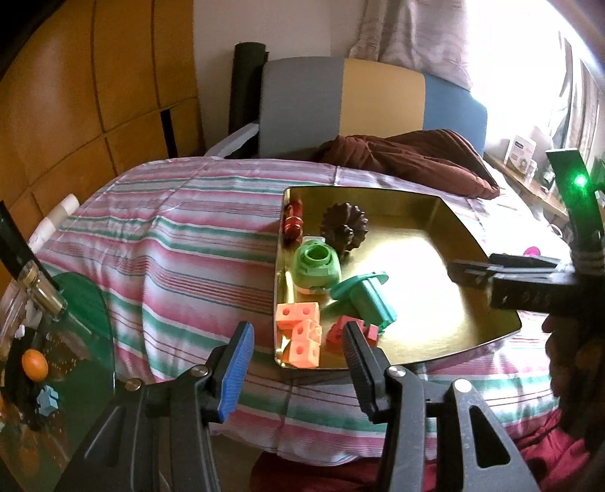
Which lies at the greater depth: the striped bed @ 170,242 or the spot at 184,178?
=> The spot at 184,178
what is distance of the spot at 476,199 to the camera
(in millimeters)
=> 478 mm
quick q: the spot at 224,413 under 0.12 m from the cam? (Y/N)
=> Y
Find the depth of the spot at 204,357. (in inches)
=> 8.3 in
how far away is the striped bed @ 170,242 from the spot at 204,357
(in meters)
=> 0.218 m
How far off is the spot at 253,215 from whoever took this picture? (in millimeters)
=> 383 mm
